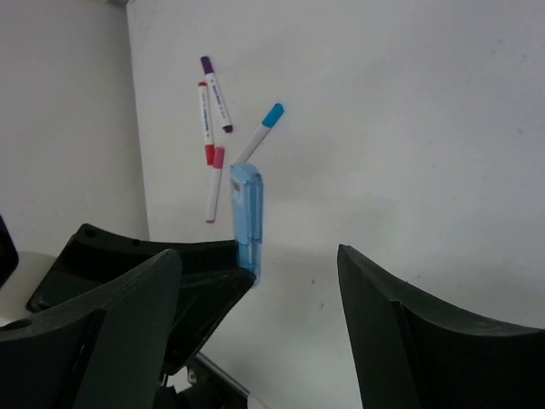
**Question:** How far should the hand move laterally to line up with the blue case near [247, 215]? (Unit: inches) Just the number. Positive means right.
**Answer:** -0.3

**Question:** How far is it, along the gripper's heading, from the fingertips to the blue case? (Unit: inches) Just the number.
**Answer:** 2.0

